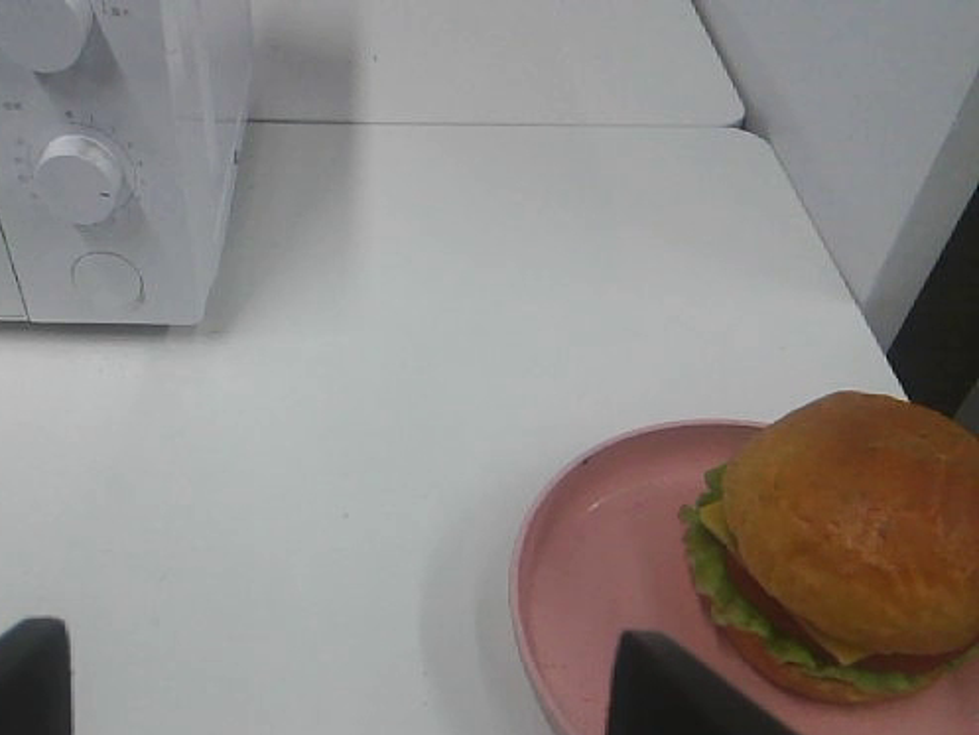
If the aim is to nudge the round button located at column 105, row 276 so it ends up further from the burger, should the gripper contact the round button located at column 105, row 276 on its left or right side from the camera's perspective?
A) left
B) right
B
To widen the gap between the burger and the round button located at column 105, row 276 by moving only the burger, should it be shoved right or left in the image?
A) left
B) right
B
Does reaching the burger with the camera take a longer move than reaching the round button located at column 105, row 276?
A) yes
B) no
B
If a sensor reports each object's distance from the lens in meters, which reading would be lower, the round button located at column 105, row 276 or the burger?
A) the burger
B) the round button
A
Scrolling through this picture from its upper end, which of the burger or the round button located at column 105, row 276 do you come across first?
A) the round button
B) the burger
A
